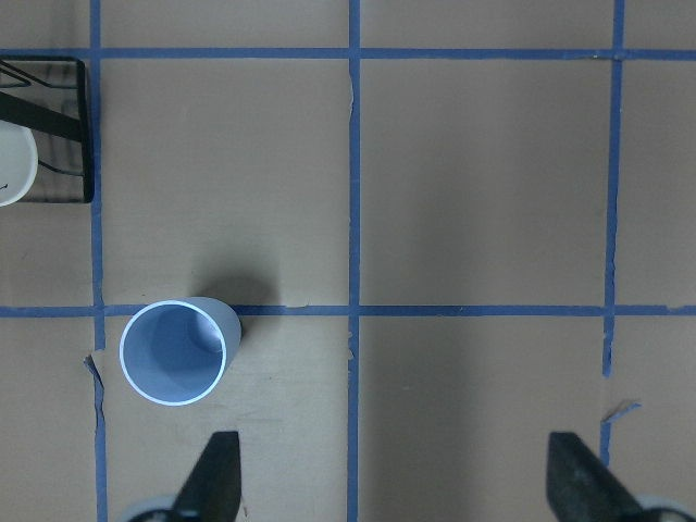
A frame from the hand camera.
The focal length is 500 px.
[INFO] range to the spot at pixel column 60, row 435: 48 cm.
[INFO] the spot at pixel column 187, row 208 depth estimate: 47 cm.
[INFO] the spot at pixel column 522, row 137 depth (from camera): 47 cm.
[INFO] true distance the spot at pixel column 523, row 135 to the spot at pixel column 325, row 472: 37 cm.
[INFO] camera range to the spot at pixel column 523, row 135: 47 cm.
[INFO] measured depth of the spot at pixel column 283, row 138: 47 cm.
